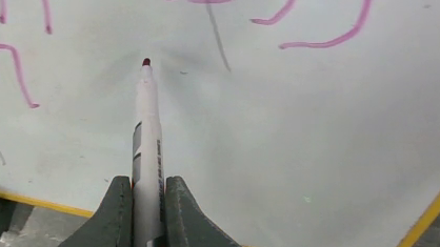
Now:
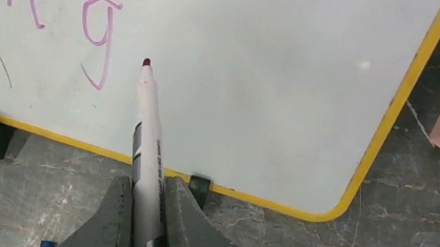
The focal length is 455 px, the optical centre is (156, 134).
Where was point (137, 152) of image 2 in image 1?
on the gripper
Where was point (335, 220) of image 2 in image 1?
out of view
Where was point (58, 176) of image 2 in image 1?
out of view
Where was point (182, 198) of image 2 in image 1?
on the gripper
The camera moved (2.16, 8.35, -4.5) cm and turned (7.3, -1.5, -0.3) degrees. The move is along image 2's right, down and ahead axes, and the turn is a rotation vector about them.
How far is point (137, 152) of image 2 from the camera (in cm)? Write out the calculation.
Same point in image 1: it moves with the camera, so can't triangulate
Depth ~ 14.6 cm
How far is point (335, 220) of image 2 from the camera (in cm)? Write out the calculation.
Same point in image 1: out of view, so can't triangulate
Depth ~ 31.3 cm
